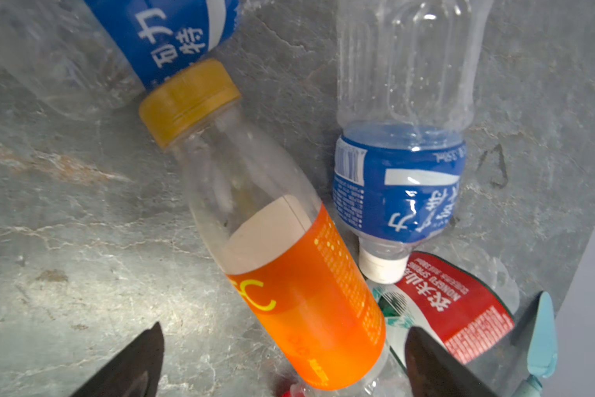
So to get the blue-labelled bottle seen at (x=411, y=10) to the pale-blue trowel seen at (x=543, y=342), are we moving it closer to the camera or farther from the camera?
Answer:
Farther
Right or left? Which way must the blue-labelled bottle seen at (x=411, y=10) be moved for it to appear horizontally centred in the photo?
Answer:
Left
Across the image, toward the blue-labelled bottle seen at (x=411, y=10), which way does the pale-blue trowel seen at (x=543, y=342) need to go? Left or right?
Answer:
Left
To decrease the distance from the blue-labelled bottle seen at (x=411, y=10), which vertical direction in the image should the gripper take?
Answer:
Up
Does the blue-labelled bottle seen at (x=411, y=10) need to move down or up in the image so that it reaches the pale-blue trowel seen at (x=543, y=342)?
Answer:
Down
